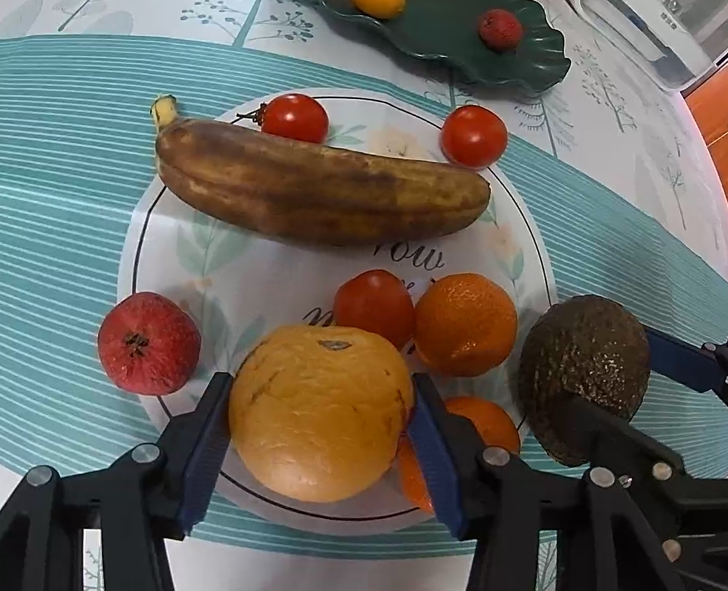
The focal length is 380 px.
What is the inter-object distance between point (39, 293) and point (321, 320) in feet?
0.383

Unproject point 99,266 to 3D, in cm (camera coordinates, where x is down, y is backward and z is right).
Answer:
(-1.1, -12.1, -10.2)

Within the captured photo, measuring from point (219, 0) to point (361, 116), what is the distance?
0.426ft

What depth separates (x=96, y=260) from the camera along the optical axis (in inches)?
4.74

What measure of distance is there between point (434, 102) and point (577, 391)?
16.6 centimetres

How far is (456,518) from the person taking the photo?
0.068 metres

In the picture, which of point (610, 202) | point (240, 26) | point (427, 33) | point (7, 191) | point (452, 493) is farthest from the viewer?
point (610, 202)

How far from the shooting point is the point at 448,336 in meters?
0.127

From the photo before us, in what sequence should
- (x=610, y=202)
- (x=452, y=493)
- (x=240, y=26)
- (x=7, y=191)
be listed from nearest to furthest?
(x=452, y=493) < (x=7, y=191) < (x=240, y=26) < (x=610, y=202)

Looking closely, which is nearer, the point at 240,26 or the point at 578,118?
the point at 240,26

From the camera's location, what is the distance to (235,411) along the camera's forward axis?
93mm

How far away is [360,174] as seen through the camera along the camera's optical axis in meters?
0.126

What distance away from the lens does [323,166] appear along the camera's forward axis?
122 millimetres

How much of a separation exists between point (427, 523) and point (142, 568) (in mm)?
125

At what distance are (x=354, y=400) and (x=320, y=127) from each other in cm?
11.1

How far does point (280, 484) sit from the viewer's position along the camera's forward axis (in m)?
0.089

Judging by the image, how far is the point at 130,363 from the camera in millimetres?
95

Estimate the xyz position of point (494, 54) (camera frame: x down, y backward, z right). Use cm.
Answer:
(-17.1, -22.2, 10.0)

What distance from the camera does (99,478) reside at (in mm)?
63

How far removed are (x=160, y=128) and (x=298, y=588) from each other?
0.196 meters

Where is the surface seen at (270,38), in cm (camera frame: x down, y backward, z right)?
(-14.6, -17.3, -4.9)

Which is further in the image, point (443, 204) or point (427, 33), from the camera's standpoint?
point (427, 33)

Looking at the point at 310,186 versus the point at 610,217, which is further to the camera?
the point at 610,217
